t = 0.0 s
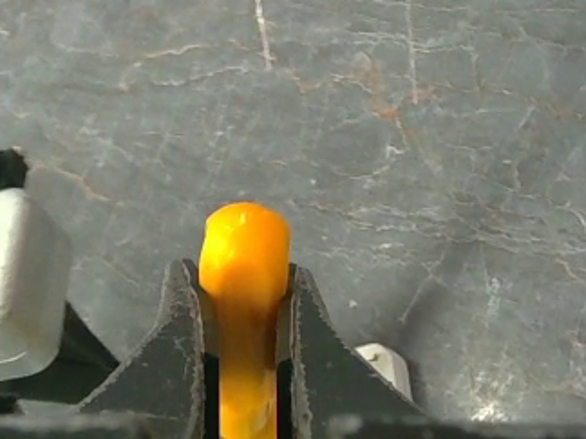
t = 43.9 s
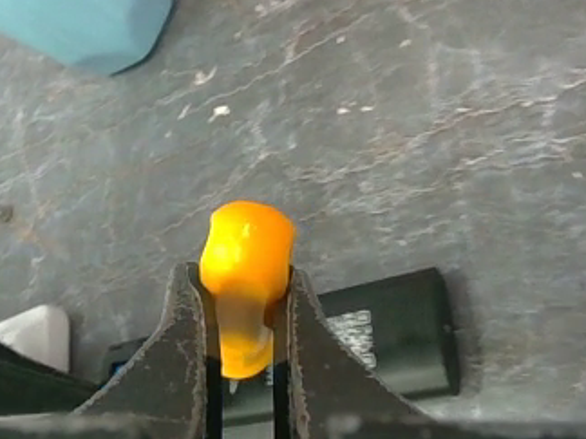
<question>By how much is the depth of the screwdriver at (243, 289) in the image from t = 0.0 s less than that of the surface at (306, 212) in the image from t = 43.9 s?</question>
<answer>149 mm</answer>
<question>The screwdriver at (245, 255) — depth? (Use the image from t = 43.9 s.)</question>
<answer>116 mm</answer>
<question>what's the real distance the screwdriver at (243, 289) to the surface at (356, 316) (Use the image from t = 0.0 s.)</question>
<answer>171 mm</answer>
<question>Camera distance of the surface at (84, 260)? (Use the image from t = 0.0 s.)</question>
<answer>383 mm</answer>
